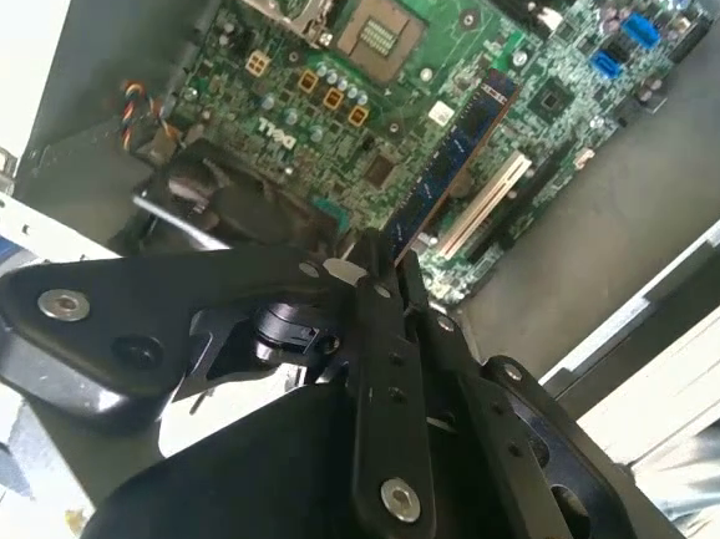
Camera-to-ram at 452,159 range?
Approximately 144 mm.
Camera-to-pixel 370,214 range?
Approximately 348 mm.
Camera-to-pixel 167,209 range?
Approximately 200 mm.
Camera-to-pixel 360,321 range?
Approximately 102 mm.
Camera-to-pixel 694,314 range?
Approximately 197 mm.
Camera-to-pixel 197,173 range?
Approximately 243 mm.
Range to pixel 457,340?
Its depth is about 120 mm.
